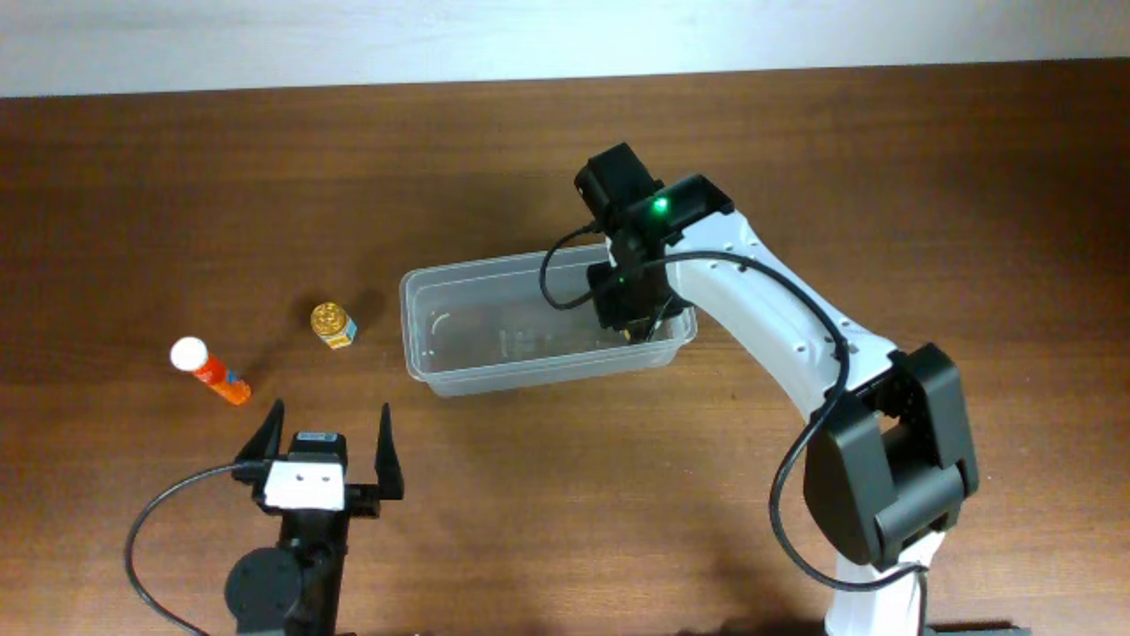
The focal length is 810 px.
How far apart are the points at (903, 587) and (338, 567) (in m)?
0.447
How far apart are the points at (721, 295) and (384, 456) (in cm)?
33.7
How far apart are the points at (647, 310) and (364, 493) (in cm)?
30.7
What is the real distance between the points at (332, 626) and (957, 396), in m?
0.508
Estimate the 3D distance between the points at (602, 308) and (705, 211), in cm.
20.4
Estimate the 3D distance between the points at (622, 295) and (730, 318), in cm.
20.7
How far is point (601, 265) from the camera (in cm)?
79.1
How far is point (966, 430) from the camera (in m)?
0.493
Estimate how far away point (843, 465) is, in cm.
46.8
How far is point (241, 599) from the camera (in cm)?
58.8
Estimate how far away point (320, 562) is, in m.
0.673
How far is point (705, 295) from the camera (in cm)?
58.9
